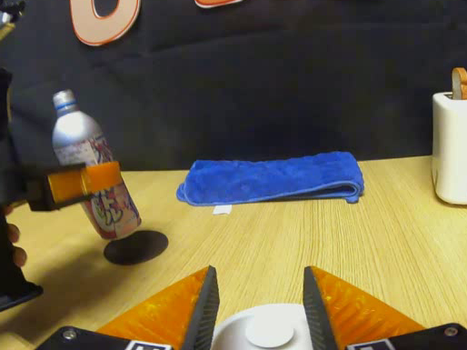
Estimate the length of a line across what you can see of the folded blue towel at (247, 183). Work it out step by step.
Actual size ≈ 34.5 cm
Endpoints: (178, 188), (362, 176)
Apparent size = √((362 − 178)² + (188 − 176)²) = 184 px
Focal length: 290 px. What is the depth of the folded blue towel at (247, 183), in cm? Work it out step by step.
Distance = focal length × actual size / apparent size = 290 × 34.5 / 184 = 54.4 cm
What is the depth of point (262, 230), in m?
0.391
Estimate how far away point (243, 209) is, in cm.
46.7
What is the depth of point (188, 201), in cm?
51.6
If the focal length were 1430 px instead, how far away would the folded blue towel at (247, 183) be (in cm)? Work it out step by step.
Distance = focal length × actual size / apparent size = 1430 × 34.5 / 184 = 268.1 cm
